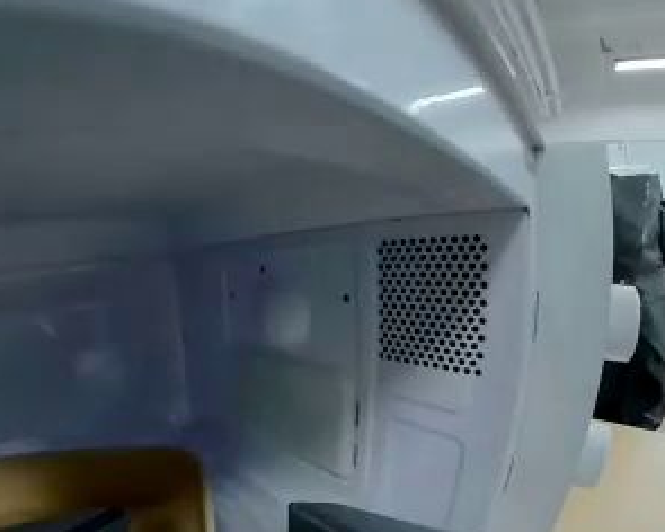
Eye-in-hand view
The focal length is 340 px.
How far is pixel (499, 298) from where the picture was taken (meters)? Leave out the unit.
0.13
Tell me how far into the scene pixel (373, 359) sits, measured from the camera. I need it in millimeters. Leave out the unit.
160
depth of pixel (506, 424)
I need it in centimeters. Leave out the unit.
13
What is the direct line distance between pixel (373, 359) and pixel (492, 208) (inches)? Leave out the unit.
3
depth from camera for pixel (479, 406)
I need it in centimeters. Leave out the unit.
13
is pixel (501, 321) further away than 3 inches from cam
yes
